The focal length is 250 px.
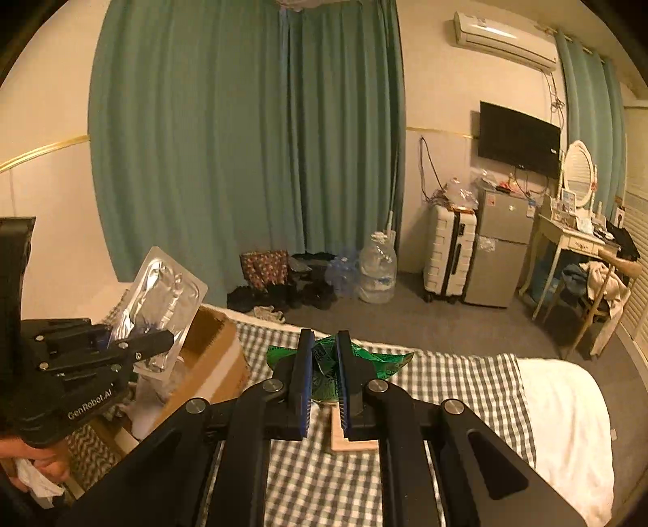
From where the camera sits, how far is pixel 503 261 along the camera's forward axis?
1.317 meters

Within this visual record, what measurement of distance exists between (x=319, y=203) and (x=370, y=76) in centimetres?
116.6

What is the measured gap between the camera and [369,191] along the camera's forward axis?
1873mm

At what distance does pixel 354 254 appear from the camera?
5.928ft

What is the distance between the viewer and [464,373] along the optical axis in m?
0.394

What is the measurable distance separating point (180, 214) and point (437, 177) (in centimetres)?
167.1

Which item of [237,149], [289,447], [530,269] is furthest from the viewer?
[530,269]

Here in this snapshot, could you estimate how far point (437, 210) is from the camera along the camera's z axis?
1.382 m

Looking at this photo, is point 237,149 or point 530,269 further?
point 530,269

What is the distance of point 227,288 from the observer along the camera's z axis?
152.9 cm

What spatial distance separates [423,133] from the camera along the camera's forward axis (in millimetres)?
1506

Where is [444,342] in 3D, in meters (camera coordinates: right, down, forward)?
(0.700, 0.404, 1.285)

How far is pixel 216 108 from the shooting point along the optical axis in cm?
107.2

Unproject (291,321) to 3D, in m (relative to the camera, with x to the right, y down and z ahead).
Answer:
(-0.193, 0.296, 1.477)

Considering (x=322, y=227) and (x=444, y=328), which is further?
(x=322, y=227)

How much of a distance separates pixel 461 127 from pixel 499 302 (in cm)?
128.1

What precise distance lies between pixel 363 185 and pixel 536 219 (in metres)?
1.412

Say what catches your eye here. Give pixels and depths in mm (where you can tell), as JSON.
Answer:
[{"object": "suitcase", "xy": [450, 253], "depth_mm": 1436}, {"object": "cardboard box", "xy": [215, 357], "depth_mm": 315}, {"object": "water jug", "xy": [379, 272]}, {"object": "blister pack", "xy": [162, 300], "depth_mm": 164}, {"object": "small fridge", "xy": [500, 253], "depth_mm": 1303}, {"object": "crumpled green wrapper", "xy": [377, 359]}]
